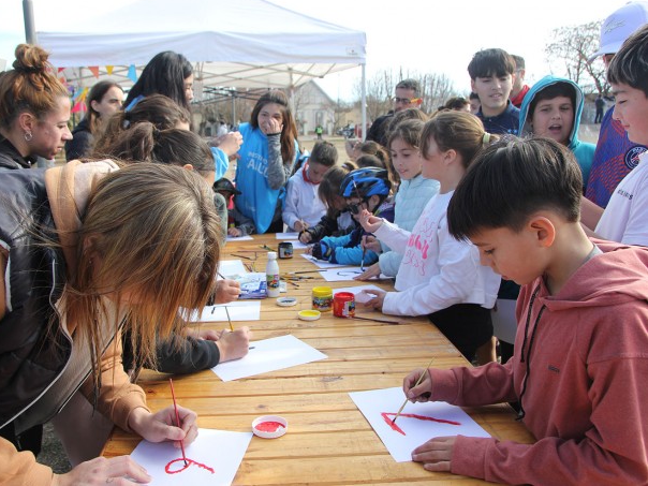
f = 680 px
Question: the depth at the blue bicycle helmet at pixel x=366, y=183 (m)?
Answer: I'd estimate 2.93 m.

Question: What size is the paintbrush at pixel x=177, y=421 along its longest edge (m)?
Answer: 0.19 m, roughly.

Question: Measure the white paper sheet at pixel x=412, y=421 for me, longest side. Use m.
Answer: Estimated 0.32 m.

